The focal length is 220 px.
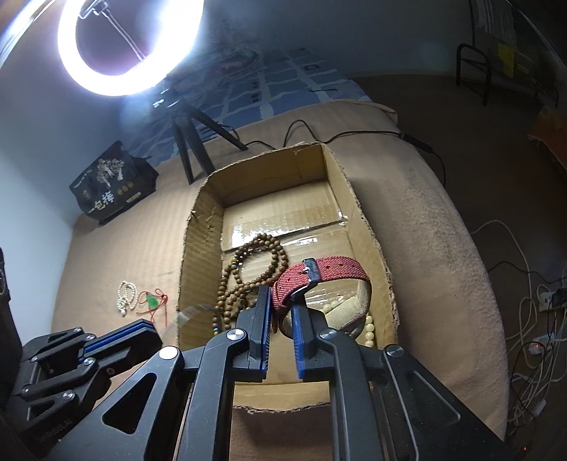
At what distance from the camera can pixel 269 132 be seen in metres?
0.413

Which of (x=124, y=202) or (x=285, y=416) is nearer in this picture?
(x=285, y=416)

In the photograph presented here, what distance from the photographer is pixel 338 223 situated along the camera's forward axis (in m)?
0.247

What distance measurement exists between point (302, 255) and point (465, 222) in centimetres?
62.0

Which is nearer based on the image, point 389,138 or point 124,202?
point 389,138

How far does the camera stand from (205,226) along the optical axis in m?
0.262

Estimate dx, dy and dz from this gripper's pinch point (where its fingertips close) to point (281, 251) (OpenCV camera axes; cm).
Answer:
(0.1, -1.9, 11.4)

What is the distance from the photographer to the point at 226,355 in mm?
67

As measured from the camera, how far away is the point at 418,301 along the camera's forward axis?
0.583ft

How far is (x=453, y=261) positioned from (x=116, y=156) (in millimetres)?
618

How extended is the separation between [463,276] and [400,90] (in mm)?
1384

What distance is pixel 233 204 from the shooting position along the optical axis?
314 mm

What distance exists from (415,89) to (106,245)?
1.741 meters

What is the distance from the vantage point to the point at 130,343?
0.092 metres

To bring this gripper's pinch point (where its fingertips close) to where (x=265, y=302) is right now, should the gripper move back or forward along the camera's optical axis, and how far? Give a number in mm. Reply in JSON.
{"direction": "back", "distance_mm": 27}

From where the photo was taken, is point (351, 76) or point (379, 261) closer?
point (379, 261)

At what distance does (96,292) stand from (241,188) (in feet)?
1.276

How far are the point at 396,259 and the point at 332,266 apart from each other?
0.137m

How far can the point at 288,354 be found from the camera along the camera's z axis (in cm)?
18.5

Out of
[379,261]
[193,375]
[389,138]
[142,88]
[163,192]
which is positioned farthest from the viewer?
[163,192]

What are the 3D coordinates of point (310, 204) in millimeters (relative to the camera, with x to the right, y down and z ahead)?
(39, -39, 272)

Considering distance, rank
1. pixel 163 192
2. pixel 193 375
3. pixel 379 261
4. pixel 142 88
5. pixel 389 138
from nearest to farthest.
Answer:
pixel 193 375
pixel 379 261
pixel 142 88
pixel 389 138
pixel 163 192

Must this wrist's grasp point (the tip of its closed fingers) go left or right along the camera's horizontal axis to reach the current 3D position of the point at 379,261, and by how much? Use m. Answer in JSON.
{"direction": "right", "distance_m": 0.076}

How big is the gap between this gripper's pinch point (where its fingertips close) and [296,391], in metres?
0.097

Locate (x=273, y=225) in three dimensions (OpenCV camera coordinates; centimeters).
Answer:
(-0.7, -1.2, 27.1)

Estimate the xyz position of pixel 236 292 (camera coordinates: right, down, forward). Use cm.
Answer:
(-4.7, 6.2, 22.9)

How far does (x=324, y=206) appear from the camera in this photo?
0.264m
